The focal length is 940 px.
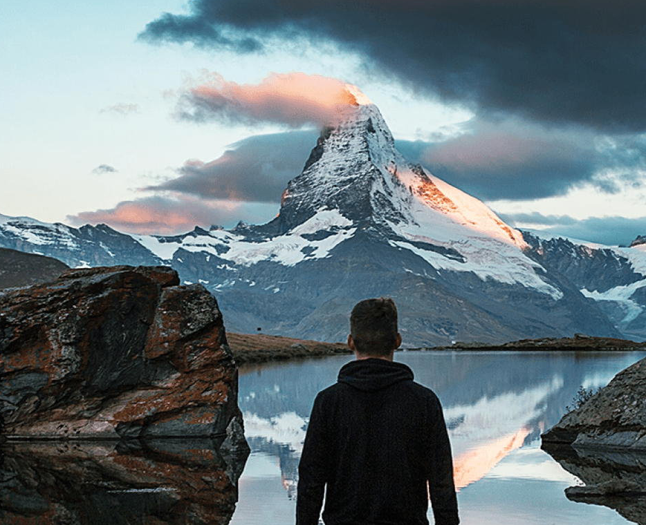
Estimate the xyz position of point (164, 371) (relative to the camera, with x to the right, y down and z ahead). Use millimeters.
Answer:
(-5106, 3512, 30295)

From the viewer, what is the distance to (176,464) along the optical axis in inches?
908

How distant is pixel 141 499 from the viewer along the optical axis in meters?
17.7

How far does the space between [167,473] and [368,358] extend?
15.4 meters

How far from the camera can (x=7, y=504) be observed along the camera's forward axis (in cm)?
1744

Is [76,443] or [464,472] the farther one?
[76,443]

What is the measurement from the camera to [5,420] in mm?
29248

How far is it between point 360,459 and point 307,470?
1.56 feet

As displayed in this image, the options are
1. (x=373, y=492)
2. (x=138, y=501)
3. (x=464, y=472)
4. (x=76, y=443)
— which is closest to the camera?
(x=373, y=492)

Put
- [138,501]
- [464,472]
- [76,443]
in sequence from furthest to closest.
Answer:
[76,443], [464,472], [138,501]

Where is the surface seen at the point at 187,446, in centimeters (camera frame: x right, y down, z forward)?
(-395, 537, 2729)

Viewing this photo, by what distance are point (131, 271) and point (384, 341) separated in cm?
2539

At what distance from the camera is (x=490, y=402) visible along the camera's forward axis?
46972mm

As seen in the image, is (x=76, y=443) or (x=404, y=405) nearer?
(x=404, y=405)

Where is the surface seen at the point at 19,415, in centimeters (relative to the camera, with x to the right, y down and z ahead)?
(-942, 477, 2930)

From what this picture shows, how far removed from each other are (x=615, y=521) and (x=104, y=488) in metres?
9.95

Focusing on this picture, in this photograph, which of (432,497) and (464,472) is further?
(464,472)

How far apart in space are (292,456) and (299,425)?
8918 mm

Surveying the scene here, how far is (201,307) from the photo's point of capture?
1242 inches

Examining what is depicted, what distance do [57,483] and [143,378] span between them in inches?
410

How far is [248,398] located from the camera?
49151 mm

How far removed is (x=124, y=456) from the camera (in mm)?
24767

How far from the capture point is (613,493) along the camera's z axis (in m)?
18.6
